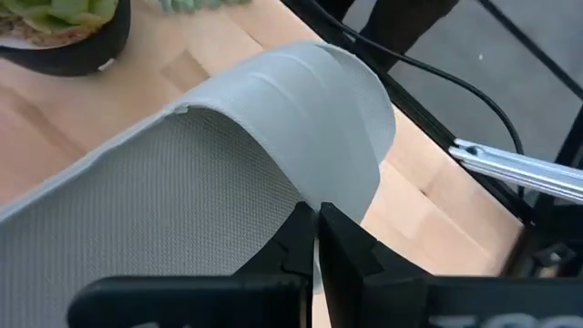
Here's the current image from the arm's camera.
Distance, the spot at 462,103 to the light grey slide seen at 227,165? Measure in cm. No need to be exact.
30
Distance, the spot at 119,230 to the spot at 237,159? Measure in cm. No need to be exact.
5
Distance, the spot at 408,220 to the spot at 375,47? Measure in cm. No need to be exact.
18
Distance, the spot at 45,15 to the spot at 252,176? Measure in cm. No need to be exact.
16
